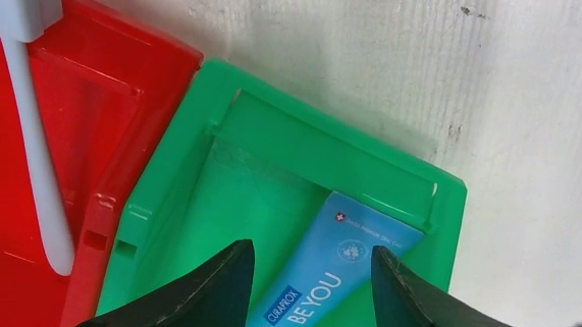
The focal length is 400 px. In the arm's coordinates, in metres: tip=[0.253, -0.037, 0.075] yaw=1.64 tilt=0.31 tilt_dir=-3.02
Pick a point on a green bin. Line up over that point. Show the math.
Green bin: pixel (218, 198)
Going straight down, the gripper lands at: (313, 220)
Gap right in the image ≈ -0.052 m
Gap up in the image ≈ -0.014 m, after correcting for the viewing angle (in raw pixels, the point is above the landing spot)
Image right, in the arm's axes = (cos(yaw), sin(yaw)) = (cos(1.64), sin(1.64)) = (-0.069, 0.998)
Image up, in the arm's axes = (-sin(yaw), cos(yaw)) = (-0.998, -0.069)
Move = gap right × image right + gap up × image up = -0.052 × (-0.069, 0.998) + (-0.014) × (-0.998, -0.069) = (0.018, -0.051) m
Goal = tip + move = (0.253, -0.037) + (0.018, -0.051) = (0.271, -0.088) m
Distance to move = √(0.018² + (-0.051)²) = 0.054 m
Lined up already (within 0.02 m)? 0.054 ≥ 0.02, so no
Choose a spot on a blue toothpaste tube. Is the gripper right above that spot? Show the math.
Blue toothpaste tube: pixel (329, 265)
Going straight down, the gripper lands at: (313, 220)
Gap right in the image ≈ 0.007 m
Gap up in the image ≈ -0.024 m
Image right, in the arm's axes = (cos(yaw), sin(yaw)) = (cos(1.64), sin(1.64)) = (-0.069, 0.998)
Image up, in the arm's axes = (-sin(yaw), cos(yaw)) = (-0.998, -0.069)
Move = gap right × image right + gap up × image up = 0.007 × (-0.069, 0.998) + (-0.024) × (-0.998, -0.069) = (0.023, 0.009) m
Goal = tip + move = (0.253, -0.037) + (0.023, 0.009) = (0.276, -0.028) m
Distance to move = √(0.023² + 0.009²) = 0.025 m
Lined up (within 0.02 m)? 0.025 ≥ 0.02, so no
